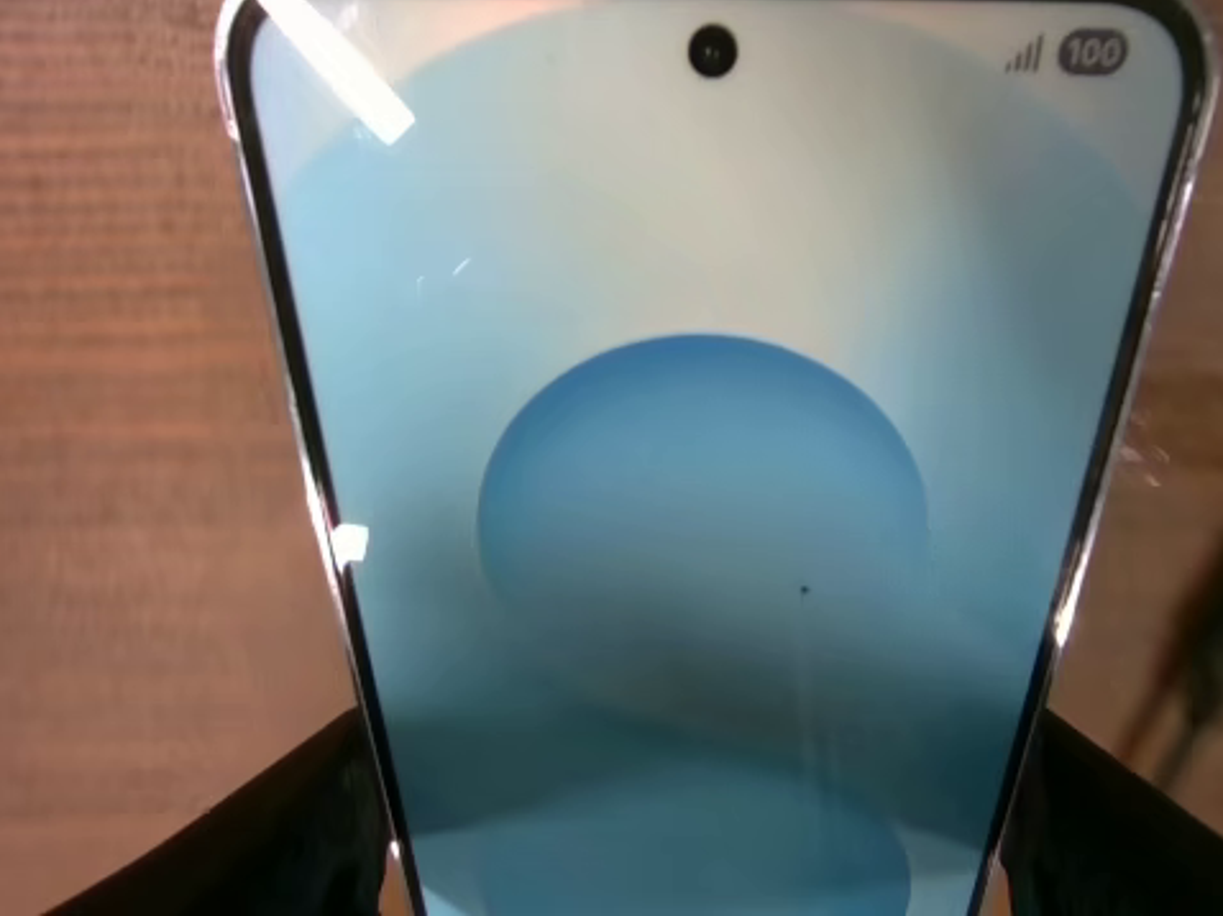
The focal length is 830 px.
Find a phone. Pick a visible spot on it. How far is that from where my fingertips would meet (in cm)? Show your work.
Where the fingertips would meet: at (694, 751), depth: about 9.5 cm
Phone: at (715, 252), depth: about 7.0 cm
Ahead = object depth - fingertip depth = 7.0 - 9.5 = -2.5 cm
Right of the fingertips: about 0.2 cm
Down from the fingertips: about -5.1 cm
Total distance = sqrt(ahead^2 + right^2 + down^2) = sqrt((-2.5)^2 + 0.2^2 + (-5.1)^2) = 5.7 cm
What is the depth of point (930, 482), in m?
0.078
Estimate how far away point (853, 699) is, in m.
0.088
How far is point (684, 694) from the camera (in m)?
0.088
